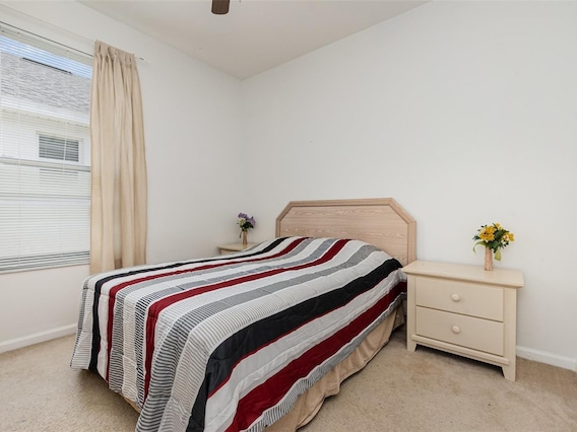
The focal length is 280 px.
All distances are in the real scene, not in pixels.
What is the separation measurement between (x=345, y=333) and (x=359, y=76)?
2.37 meters

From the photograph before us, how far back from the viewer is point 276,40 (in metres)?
2.89

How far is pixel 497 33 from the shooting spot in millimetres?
2062

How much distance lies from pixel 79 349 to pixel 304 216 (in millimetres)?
2185

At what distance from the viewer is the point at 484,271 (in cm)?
195

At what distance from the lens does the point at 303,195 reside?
321cm

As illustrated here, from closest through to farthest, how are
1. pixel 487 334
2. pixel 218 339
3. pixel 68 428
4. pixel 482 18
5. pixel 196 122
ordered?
pixel 218 339, pixel 68 428, pixel 487 334, pixel 482 18, pixel 196 122

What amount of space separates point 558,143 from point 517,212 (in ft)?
1.65

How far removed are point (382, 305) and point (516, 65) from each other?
6.45 feet

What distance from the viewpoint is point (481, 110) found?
2128 millimetres

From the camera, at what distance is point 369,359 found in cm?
190

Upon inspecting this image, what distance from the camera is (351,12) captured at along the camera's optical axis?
248 cm

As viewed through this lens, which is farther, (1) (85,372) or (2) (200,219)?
(2) (200,219)

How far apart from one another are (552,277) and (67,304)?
3687 mm

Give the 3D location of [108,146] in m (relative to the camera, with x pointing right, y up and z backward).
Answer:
(-1.57, 0.61, -2.50)

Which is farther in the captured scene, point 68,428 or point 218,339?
point 68,428

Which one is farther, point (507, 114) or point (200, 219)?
point (200, 219)

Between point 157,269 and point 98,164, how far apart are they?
4.05ft

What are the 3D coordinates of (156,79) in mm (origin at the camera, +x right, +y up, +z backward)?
(-1351, 1407, -2935)

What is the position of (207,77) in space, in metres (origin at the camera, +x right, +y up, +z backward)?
(-0.96, 1.66, -3.41)

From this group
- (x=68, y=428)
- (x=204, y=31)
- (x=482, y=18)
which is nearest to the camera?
(x=68, y=428)

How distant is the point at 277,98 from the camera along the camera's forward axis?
343 centimetres

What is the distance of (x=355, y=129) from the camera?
2.81 metres
